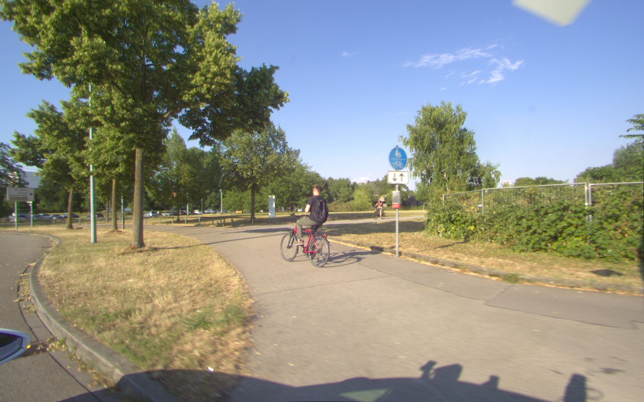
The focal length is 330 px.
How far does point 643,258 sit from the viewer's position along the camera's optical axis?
315 inches

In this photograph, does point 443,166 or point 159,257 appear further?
point 443,166

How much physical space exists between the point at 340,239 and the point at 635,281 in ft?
26.2

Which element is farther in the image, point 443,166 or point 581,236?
point 443,166

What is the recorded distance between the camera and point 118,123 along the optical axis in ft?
27.4

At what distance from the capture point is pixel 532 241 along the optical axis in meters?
9.95

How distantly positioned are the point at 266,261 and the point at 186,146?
90.8 feet

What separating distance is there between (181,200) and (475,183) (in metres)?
29.6

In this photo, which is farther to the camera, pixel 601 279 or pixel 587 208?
pixel 587 208

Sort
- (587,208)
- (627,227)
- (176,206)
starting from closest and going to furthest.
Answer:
(627,227) → (587,208) → (176,206)

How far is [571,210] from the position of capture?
952 centimetres

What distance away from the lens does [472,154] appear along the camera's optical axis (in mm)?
32987

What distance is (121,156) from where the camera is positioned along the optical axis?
1197 centimetres

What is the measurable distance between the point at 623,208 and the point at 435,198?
9058 millimetres

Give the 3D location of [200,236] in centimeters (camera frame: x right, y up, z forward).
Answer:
(-608, -138, 1644)

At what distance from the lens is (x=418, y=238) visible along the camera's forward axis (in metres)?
13.8

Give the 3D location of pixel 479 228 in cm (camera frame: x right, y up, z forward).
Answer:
(582, -77, 1221)

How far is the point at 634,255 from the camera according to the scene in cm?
772

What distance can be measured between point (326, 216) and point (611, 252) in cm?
689

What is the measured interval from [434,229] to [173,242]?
11.4 meters

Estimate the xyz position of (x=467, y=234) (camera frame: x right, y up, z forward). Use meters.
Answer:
(5.51, -0.99, 12.54)

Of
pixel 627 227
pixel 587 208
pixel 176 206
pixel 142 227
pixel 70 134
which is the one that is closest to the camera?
pixel 627 227

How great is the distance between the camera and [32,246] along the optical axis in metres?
14.2
